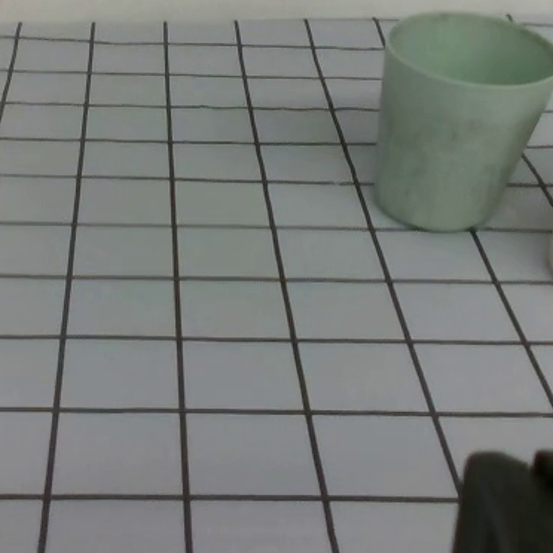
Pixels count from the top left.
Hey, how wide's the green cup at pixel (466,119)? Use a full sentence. The green cup at pixel (466,119) is approximately 6.2 centimetres in width.
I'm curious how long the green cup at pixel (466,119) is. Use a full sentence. The longest side of the green cup at pixel (466,119) is approximately 9.7 centimetres.
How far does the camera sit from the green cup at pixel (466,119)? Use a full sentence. Seen from the camera, the green cup at pixel (466,119) lies at a depth of 35.9 centimetres.
